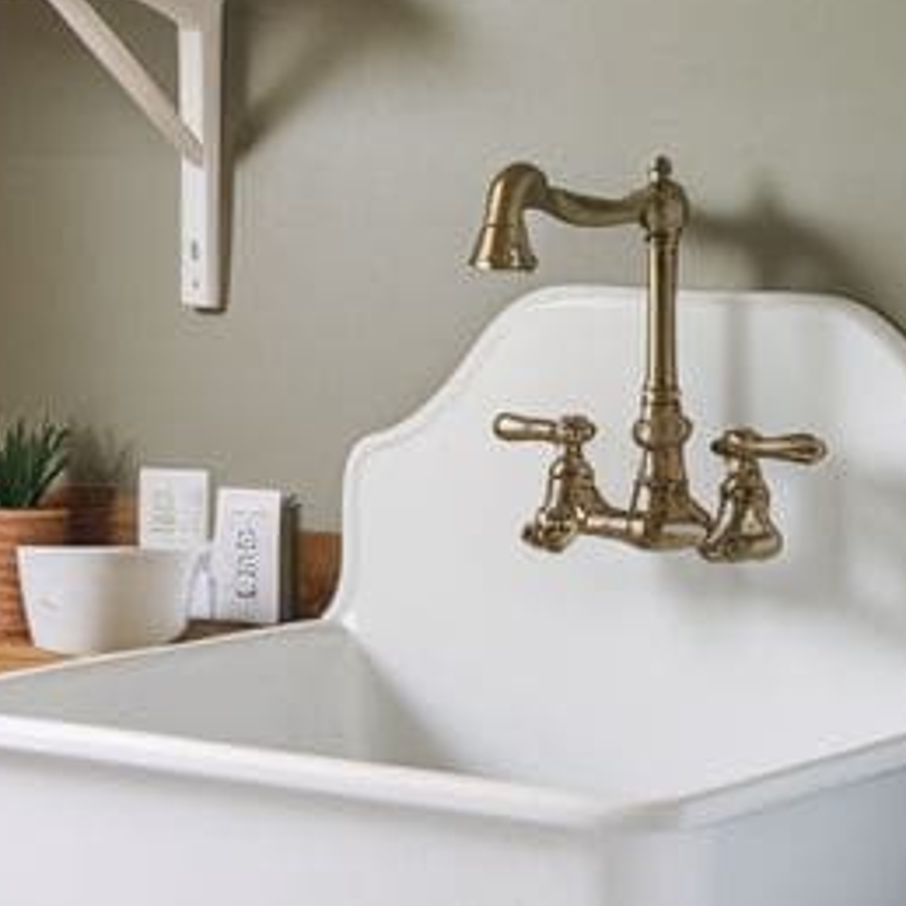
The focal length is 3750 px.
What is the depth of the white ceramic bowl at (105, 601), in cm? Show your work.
Endpoints: (19, 597), (190, 597)
Actual span ≈ 12.9 cm
Span in the image = 190 − 19 = 171 px
Distance = focal length × actual span / span in the image = 3750 × 12.9 / 171 = 282.9 cm
